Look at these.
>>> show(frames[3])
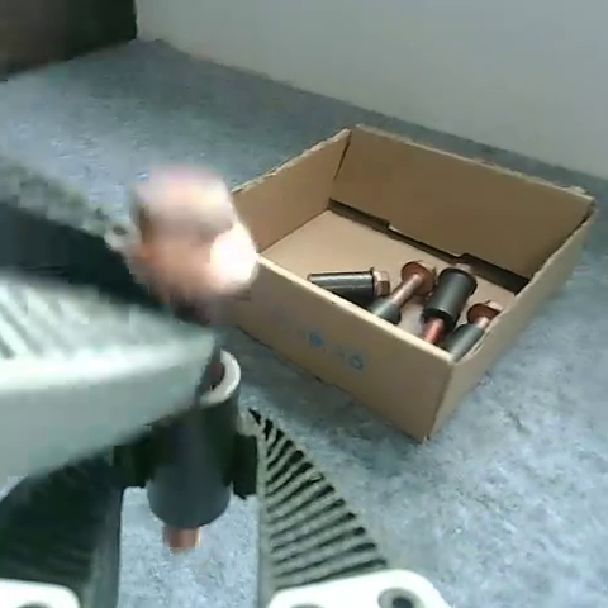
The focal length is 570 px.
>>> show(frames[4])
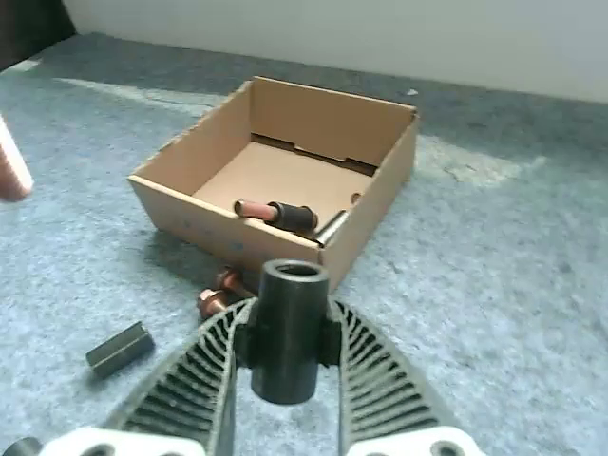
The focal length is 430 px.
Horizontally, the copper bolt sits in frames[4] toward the left.
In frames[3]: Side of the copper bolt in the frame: left.
